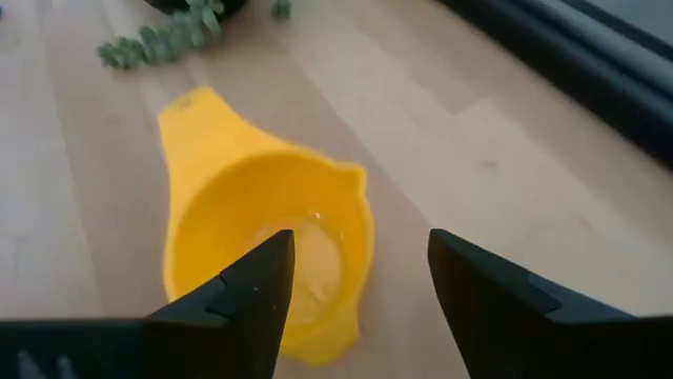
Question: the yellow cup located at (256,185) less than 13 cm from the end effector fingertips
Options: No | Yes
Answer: Yes

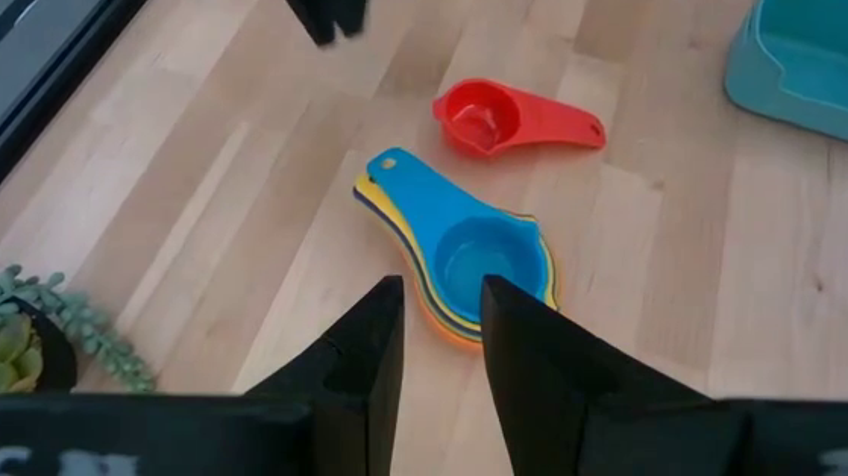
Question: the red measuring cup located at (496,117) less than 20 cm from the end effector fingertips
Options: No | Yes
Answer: No

